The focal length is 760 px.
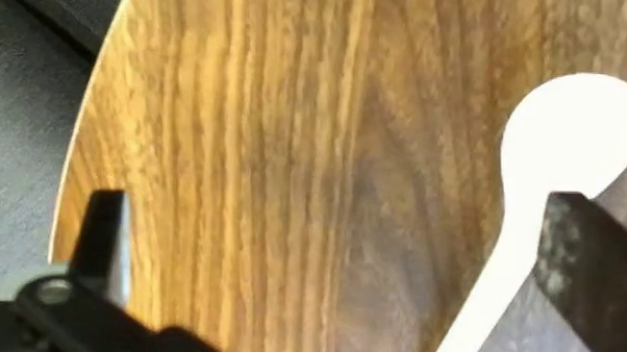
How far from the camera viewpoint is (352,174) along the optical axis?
259 mm

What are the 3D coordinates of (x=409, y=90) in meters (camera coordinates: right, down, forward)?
(0.029, -0.027, 0.246)

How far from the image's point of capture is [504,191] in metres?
0.26

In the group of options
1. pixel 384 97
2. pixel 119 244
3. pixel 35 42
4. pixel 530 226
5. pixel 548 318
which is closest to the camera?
pixel 119 244

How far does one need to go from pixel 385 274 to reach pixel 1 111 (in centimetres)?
87.5

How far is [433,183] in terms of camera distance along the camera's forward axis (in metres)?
0.26

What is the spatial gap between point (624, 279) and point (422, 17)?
117 millimetres

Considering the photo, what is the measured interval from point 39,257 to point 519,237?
0.94m

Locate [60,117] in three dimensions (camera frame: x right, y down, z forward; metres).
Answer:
(-0.364, -0.085, 1.063)

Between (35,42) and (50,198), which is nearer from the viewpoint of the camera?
(50,198)

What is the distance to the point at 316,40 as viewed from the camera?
237 mm

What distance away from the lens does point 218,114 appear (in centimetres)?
24.8

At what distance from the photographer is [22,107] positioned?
40.59 inches

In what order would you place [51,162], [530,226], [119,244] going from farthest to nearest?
[51,162] → [530,226] → [119,244]

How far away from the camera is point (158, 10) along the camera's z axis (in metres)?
0.23

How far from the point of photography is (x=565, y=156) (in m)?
0.26

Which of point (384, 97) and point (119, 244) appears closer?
point (119, 244)

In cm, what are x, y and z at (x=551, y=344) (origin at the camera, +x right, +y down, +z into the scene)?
(8.3, 5.9, 29.3)

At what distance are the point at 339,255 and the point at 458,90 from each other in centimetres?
7.1

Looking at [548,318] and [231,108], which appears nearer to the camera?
[231,108]

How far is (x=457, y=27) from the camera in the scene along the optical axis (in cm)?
23.7

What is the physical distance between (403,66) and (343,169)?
4.0cm
